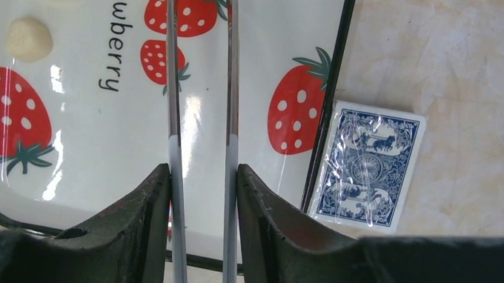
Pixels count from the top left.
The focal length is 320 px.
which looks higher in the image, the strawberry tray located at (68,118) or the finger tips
The strawberry tray located at (68,118).
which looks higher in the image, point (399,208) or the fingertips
The fingertips.
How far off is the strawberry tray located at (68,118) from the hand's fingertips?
Around 15.5 cm.
